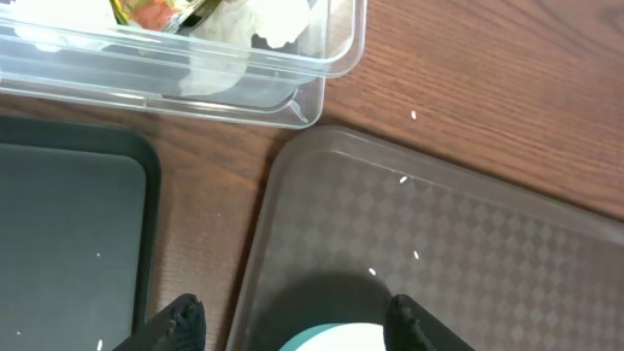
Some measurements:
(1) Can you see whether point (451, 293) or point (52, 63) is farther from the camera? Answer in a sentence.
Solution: Between point (52, 63) and point (451, 293), the one that lies farther from the camera is point (451, 293).
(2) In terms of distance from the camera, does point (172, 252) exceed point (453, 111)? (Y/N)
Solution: N
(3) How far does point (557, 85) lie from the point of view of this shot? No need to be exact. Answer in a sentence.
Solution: From the viewpoint of this photo, point (557, 85) is 38cm away.
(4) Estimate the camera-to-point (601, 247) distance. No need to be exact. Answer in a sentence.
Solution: From where the picture was taken, point (601, 247) is about 37cm away.
